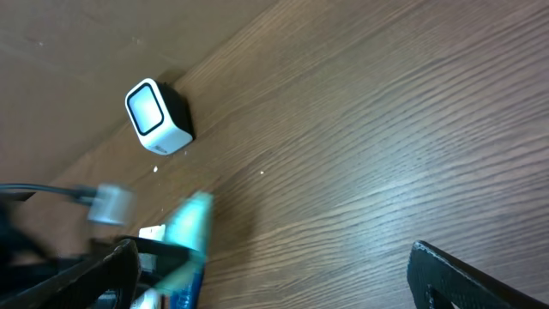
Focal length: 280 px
1. Give me the range from the camera to point (512,77). No need to be exact.
About 0.30 metres.
2. What's the depth of point (177,120) in this frame? No need to be exact.
About 0.51 metres.
3. Quick one: depth of point (196,74)? No need to be exact.
About 0.58 metres.
4. If you measured from the camera, how much farther would point (123,113) be than point (491,221)? No need to be exact.
About 0.39 metres.
5. Find the distance between point (196,74) and point (521,166). No need to be exact.
About 0.54 metres.
6. Looking at this photo, what's the depth of point (521,166)? No need to be exact.
About 0.28 metres.
7. Depth to point (115,269), please. No need to be exact.
About 0.08 metres.
